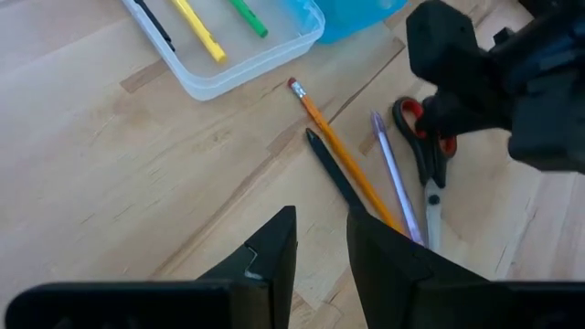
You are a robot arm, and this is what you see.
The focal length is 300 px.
<question>Which way, left or right, should the green marker located at (247, 18) be dragged across the image to reach the dark pen located at (155, 22)? Return JSON.</question>
<answer>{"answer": "left"}</answer>
<question>Should the gripper move down or up in the image if it needs to close in on the green marker located at (247, 18)? Return JSON.</question>
<answer>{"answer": "up"}</answer>
<question>In the picture, does the yellow pencil located at (198, 26) sit to the left or to the right of the jaws of the gripper? Return JSON.</question>
<answer>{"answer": "left"}</answer>
<question>Is it true that advancing the gripper 44 centimeters would make its fingertips overshoot the yellow pencil located at (198, 26)? Return JSON.</question>
<answer>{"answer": true}</answer>
